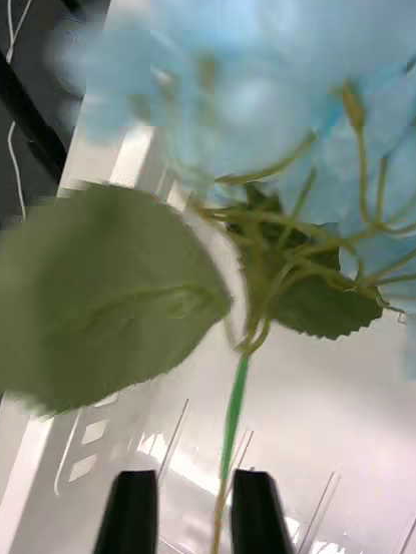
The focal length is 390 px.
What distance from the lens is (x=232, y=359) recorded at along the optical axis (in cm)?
27.5

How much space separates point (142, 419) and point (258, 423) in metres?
0.087

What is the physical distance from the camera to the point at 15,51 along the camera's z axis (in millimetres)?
1544

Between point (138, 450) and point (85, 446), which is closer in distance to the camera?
point (85, 446)

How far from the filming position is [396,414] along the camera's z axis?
0.239 meters

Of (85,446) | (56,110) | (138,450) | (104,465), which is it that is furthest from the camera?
(56,110)

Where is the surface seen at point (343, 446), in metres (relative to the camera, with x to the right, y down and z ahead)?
(0.086, 0.108, 0.248)

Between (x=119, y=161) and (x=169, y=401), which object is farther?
(x=169, y=401)

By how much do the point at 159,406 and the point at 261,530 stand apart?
218 mm

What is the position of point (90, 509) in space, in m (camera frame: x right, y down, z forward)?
(-0.082, 0.163, 0.266)

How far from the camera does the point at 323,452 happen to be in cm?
25.1

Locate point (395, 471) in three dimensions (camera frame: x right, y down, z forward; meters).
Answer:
(0.114, 0.119, 0.237)

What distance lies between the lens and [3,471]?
1.153 ft

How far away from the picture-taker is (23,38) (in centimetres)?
153.6

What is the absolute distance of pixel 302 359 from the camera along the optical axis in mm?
260

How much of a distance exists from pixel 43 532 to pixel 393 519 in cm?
21.0

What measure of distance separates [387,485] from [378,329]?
0.095 meters

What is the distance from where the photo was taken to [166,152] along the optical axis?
0.202 meters

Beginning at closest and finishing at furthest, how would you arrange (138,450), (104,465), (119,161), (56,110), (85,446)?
(119,161), (85,446), (104,465), (138,450), (56,110)

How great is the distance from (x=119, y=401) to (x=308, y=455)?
12.8cm

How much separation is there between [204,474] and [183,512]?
0.111 feet

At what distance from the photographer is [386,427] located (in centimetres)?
24.1

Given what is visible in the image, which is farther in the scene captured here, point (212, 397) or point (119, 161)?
point (212, 397)
